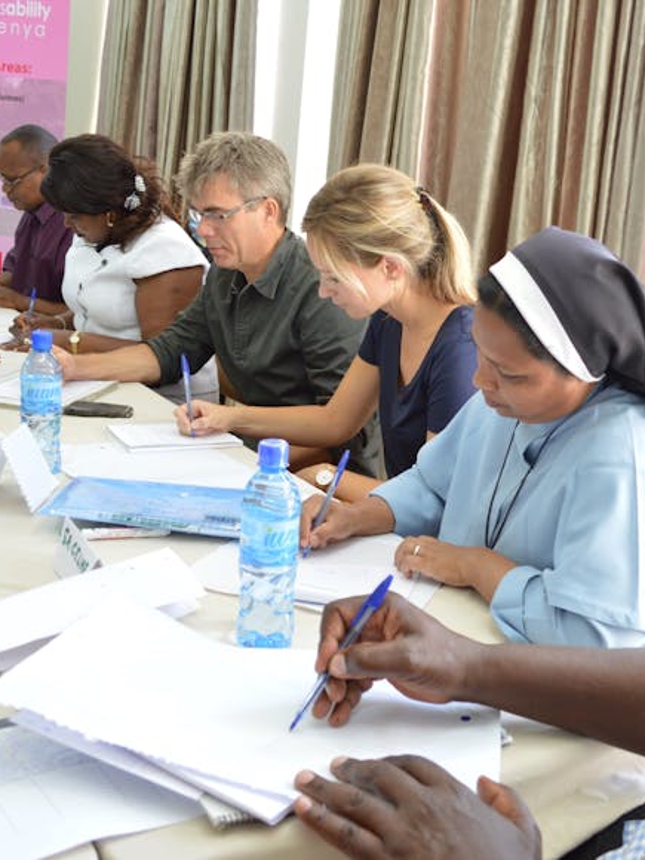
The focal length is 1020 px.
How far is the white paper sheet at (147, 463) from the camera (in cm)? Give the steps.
Edge pixels: (63, 456), (255, 470)
Real span ≈ 37.9 cm
Span in the image = √((255 - 63)² + (470 - 456)²) = 193 px
Depth = focal length × real span / span in the image = 1020 × 37.9 / 193 = 200.3 cm
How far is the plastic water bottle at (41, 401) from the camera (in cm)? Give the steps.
Edge pixels: (51, 334), (51, 472)
Real span ≈ 27.5 cm
Span in the image = 472 - 334 = 138 px
Depth = focal length × real span / span in the image = 1020 × 27.5 / 138 = 203.3 cm
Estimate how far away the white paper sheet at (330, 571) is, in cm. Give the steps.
Edge pixels: (203, 587), (438, 587)
Real span ≈ 35.3 cm
Span in the image = 438 - 203 = 235 px
Depth = focal length × real span / span in the image = 1020 × 35.3 / 235 = 153.2 cm
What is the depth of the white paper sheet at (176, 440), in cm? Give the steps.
Edge pixels: (113, 436), (236, 436)
Real span ≈ 26.7 cm
Span in the image = 236 - 113 = 123 px
Depth = focal length × real span / span in the image = 1020 × 26.7 / 123 = 221.4 cm
